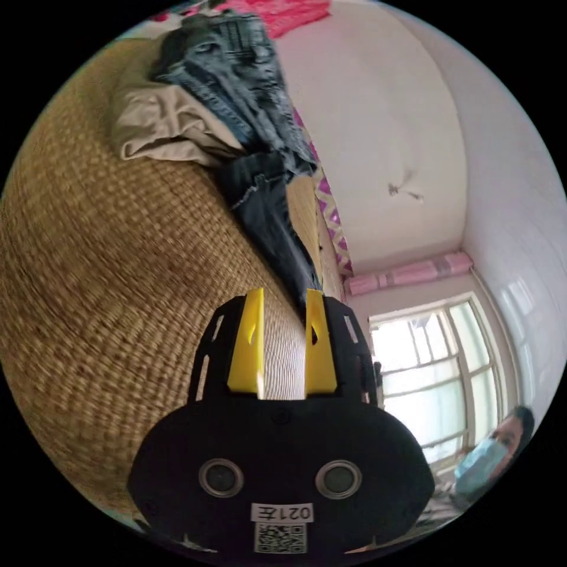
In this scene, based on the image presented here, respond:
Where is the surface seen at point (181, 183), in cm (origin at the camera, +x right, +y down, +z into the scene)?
(-13.5, -13.8, 16.8)

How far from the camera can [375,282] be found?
282.5 centimetres

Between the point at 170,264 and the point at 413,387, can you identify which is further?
the point at 413,387

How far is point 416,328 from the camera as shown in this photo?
2.370 m

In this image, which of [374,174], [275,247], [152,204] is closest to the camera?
[152,204]

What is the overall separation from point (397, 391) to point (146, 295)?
3.003 meters

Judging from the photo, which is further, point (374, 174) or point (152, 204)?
point (374, 174)

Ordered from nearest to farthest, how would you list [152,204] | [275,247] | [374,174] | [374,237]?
[152,204] < [275,247] < [374,174] < [374,237]

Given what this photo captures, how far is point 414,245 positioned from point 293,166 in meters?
3.240

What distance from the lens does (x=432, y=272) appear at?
2.346 m

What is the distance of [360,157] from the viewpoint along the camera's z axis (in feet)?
5.562

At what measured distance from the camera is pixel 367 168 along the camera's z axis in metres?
1.781

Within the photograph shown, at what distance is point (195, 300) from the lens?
17.1 cm

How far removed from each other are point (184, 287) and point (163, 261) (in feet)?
0.118

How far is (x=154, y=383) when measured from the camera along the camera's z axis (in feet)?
0.340

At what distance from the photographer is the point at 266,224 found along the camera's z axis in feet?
1.034

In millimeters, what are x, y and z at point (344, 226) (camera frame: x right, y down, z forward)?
(975, -1029, 2528)

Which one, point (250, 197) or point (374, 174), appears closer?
point (250, 197)

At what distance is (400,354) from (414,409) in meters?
0.930

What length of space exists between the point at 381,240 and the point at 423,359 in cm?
216.3

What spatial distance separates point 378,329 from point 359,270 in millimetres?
1220

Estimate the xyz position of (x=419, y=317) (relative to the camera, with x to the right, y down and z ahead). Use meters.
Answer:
(2.414, 0.503, 2.416)

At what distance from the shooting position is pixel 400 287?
270.1cm
